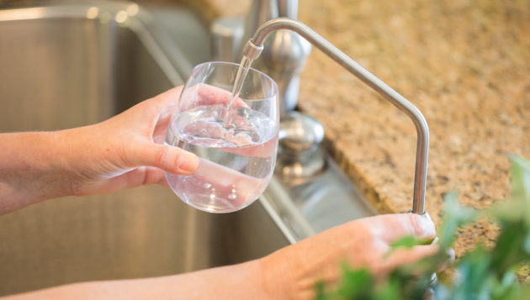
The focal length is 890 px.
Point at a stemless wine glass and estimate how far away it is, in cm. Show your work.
Position in the image: (225, 138)
Edge pixels: (218, 212), (231, 64)
Size in pixels = sqrt((231 - 218)^2 + (212 - 64)^2) = 149 px
Real size: about 11.4 cm
Depth = focal length * real size / size in pixels = 890 * 11.4 / 149 = 68.1 cm
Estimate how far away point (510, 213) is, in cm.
48.6
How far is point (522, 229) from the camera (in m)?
0.486
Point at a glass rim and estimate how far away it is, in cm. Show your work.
Position in the image: (249, 69)
Edge pixels: (201, 62), (278, 88)
Size in pixels = sqrt((278 - 201)^2 + (88 - 62)^2) = 81 px
Real size: about 6.3 cm
Depth = focal length * real size / size in pixels = 890 * 6.3 / 81 = 69.2 cm
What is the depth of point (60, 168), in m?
0.758
